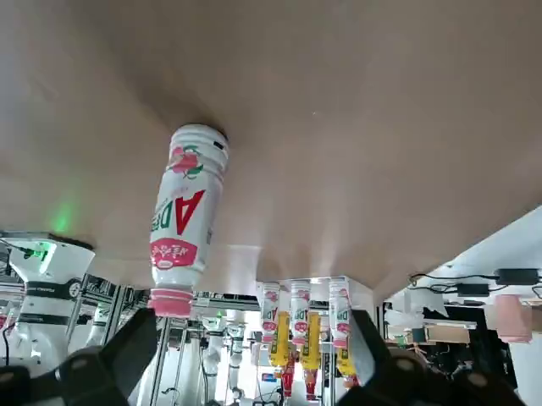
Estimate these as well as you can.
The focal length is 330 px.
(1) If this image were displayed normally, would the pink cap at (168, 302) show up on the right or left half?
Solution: left
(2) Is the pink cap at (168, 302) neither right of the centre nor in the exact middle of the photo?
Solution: yes
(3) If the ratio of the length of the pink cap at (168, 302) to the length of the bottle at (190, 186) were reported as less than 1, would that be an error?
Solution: no
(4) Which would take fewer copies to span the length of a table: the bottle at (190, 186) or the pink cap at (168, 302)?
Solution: the bottle
